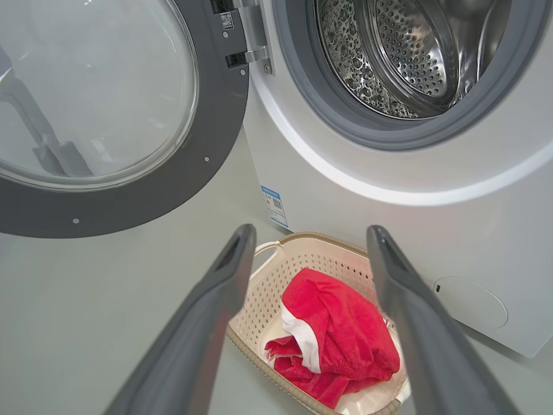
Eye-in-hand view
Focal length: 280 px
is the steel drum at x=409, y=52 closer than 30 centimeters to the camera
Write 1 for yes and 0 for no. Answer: 0
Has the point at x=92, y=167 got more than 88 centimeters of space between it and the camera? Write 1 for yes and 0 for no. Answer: 0
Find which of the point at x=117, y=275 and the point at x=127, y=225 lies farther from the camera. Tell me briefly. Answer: The point at x=117, y=275 is the farther one.
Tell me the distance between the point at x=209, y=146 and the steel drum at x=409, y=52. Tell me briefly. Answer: It comes to 50.7 centimeters.
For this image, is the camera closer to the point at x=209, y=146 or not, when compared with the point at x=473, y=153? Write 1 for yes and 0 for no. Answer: 0
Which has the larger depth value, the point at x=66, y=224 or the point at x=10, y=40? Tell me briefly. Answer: The point at x=66, y=224 sits farther back.
